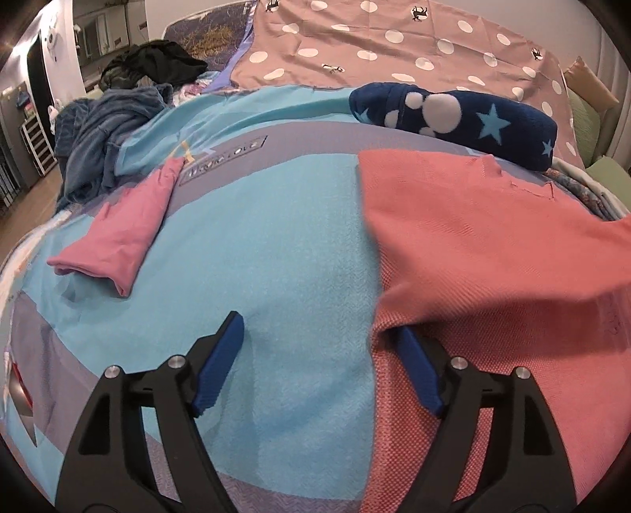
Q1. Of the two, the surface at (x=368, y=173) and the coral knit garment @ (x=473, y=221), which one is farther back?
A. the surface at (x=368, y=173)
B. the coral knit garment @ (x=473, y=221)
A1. A

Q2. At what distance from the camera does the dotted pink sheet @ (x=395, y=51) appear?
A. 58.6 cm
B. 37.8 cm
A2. A

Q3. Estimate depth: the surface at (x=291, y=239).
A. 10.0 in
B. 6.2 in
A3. B

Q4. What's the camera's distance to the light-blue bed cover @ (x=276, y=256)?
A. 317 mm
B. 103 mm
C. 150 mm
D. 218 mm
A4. C

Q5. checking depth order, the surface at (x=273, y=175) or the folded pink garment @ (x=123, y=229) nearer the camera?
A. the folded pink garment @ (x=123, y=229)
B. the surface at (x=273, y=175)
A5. B

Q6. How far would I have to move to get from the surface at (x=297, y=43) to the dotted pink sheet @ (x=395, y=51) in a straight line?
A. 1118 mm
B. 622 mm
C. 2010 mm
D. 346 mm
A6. D

